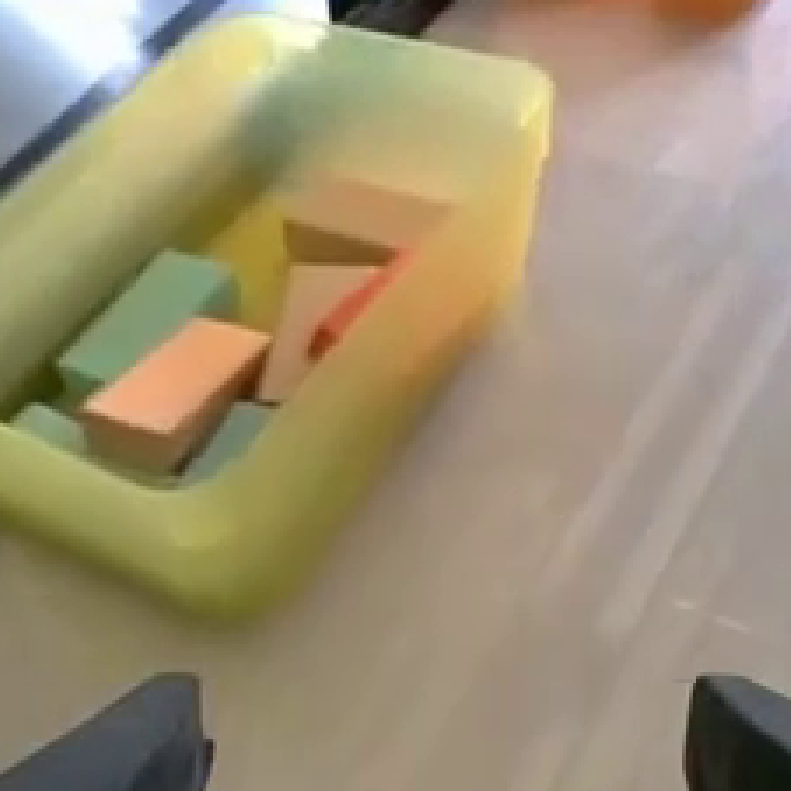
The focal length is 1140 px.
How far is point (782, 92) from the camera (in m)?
0.42
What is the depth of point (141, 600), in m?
0.32
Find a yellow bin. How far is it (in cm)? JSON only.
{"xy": [278, 103], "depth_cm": 39.4}
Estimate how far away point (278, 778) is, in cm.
28.0
